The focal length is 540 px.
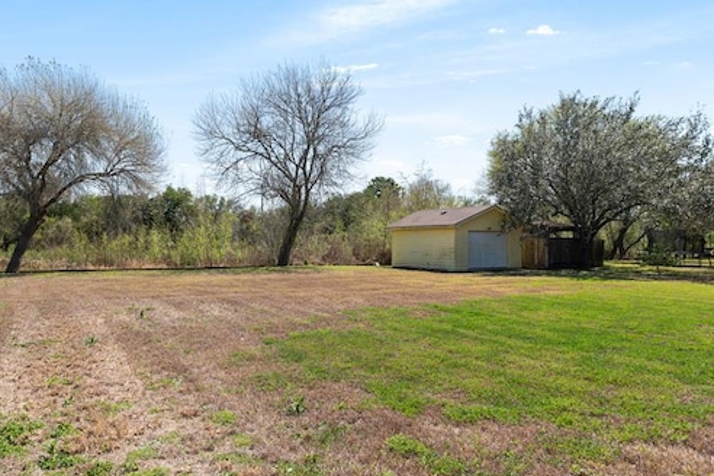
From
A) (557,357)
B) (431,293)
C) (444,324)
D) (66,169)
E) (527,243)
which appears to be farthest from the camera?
(527,243)

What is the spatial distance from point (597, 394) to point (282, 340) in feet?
13.0

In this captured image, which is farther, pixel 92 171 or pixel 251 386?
pixel 92 171

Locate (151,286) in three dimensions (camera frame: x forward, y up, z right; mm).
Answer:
(15593, -1432, -6043)

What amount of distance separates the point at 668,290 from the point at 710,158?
13106 mm

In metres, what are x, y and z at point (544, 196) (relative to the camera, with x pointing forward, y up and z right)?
(24.98, 1.85, 8.33)

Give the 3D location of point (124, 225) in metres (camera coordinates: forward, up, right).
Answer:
(23.97, 0.56, -10.58)

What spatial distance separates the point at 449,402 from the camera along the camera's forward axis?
466 centimetres

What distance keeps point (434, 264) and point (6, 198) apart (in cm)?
1860

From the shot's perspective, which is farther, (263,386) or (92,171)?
(92,171)

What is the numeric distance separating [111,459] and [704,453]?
3859mm

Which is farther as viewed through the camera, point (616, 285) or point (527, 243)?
point (527, 243)

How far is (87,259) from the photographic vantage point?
24574 millimetres

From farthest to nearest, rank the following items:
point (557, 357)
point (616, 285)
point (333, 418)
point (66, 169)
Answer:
point (66, 169)
point (616, 285)
point (557, 357)
point (333, 418)

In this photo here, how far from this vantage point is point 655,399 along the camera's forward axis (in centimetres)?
478

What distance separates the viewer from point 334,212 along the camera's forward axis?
32.8 m

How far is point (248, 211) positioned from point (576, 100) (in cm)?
1673

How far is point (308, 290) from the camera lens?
46.8 feet

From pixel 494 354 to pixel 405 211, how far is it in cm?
2659

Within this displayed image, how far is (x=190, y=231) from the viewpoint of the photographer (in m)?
26.3

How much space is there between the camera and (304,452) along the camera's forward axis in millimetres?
3668

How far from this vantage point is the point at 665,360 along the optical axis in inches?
242

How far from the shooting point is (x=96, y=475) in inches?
127
